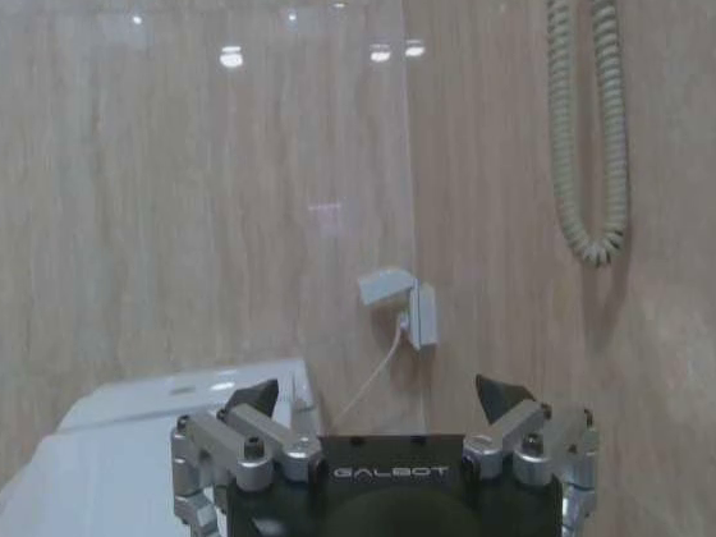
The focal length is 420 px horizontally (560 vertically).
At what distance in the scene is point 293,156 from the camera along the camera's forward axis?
0.923 m

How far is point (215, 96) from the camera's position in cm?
92.4

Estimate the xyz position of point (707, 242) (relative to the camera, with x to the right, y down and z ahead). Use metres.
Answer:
(0.222, -0.012, 0.257)

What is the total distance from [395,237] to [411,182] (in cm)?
10.0

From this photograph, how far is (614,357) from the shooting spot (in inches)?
13.87

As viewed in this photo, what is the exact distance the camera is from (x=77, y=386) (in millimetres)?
887

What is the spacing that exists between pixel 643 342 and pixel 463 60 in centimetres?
44.5

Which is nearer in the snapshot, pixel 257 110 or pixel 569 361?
pixel 569 361

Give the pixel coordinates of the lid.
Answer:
(104, 490)

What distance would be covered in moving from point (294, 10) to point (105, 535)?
2.704 ft

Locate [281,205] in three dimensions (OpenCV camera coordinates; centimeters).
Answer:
(-16.9, -10.7, 92.7)

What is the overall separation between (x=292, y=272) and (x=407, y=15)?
0.509 m

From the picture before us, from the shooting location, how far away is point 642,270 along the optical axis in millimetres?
313

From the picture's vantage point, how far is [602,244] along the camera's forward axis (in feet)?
1.049

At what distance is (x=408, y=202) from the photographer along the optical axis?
925mm

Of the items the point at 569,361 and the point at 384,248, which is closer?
the point at 569,361

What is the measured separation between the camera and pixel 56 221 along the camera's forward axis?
35.10 inches
